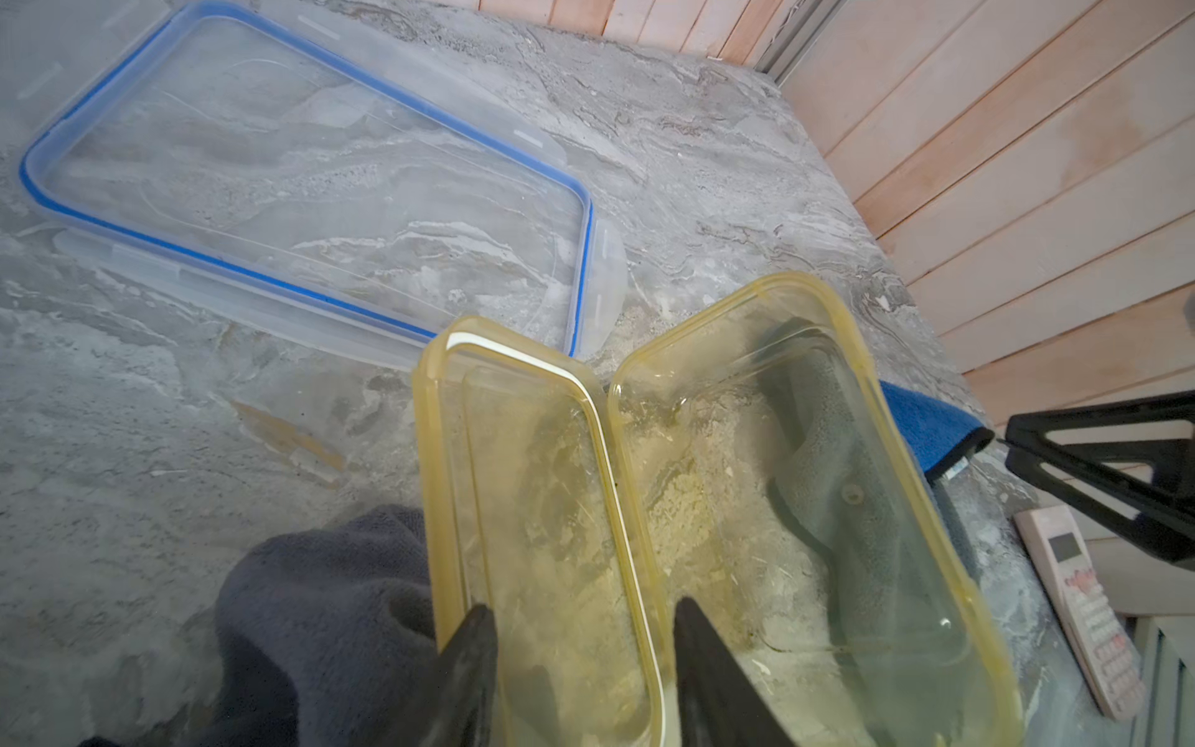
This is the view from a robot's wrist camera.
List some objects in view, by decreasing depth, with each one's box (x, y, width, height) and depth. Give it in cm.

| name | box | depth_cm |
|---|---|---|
| clear lid with blue seal | [17, 0, 609, 368] | 21.4 |
| dark gray cloth | [189, 505, 247, 242] | 10.2 |

